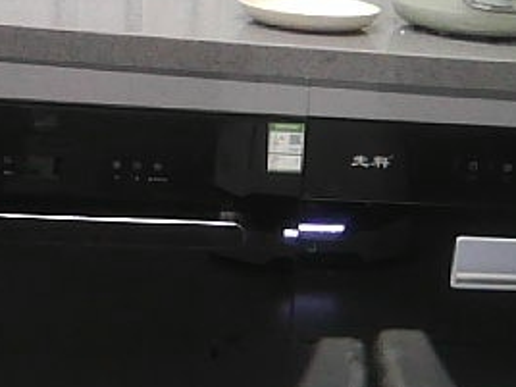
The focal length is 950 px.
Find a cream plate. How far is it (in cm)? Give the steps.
Location: (357, 16)
Endpoints: (244, 7), (377, 16)
Size in pixels = √((377 - 244)² + (16 - 7)²) = 133 px
Real size ≈ 17.5 cm
Depth = focal length · real size / size in pixels = 950 · 17.5 / 133 = 125.0 cm
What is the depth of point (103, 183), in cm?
117.7
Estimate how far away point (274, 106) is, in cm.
117.8
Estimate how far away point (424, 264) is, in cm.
127.3
